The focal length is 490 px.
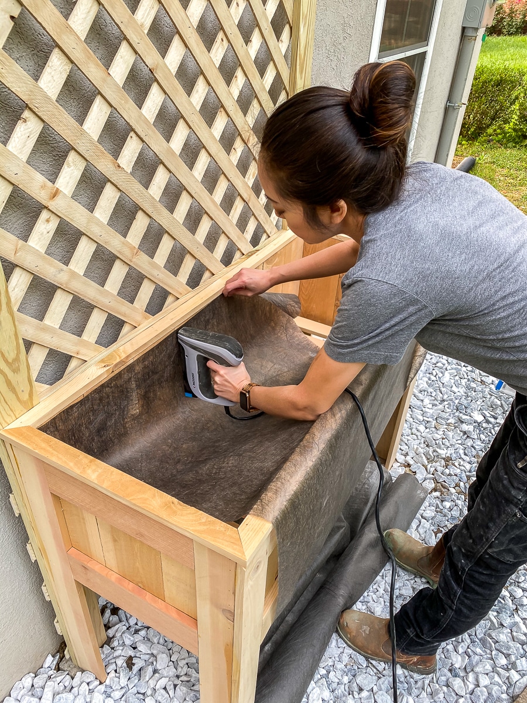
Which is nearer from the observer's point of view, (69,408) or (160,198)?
(69,408)

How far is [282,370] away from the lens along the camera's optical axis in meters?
1.70

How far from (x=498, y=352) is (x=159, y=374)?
0.87 metres

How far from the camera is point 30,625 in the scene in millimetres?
1367

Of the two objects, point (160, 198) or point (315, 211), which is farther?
point (160, 198)

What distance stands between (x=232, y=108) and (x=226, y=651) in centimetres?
142

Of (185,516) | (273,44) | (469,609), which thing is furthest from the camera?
(273,44)

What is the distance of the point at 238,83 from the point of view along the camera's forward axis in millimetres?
1464

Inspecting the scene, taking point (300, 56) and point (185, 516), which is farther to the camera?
point (300, 56)

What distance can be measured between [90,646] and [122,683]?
202mm

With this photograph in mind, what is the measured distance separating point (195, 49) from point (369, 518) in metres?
1.68

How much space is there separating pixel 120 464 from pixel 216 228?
2.71 feet

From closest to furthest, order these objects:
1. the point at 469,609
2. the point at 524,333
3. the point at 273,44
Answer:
1. the point at 524,333
2. the point at 469,609
3. the point at 273,44

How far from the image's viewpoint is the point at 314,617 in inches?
61.9

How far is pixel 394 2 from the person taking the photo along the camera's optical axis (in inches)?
98.6

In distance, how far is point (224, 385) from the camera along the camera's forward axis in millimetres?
1297

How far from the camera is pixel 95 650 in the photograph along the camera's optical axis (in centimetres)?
139

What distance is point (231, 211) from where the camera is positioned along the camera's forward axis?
169 cm

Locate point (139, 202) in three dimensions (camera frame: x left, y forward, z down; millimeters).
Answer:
(309, 1214, -371)

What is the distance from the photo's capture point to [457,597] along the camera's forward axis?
1280mm

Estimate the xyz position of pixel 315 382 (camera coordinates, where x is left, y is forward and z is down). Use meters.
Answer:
(-0.11, 1.04, 0.07)

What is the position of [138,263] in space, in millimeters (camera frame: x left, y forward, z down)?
(329, 1278, -232)

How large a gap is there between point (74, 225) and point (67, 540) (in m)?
0.73
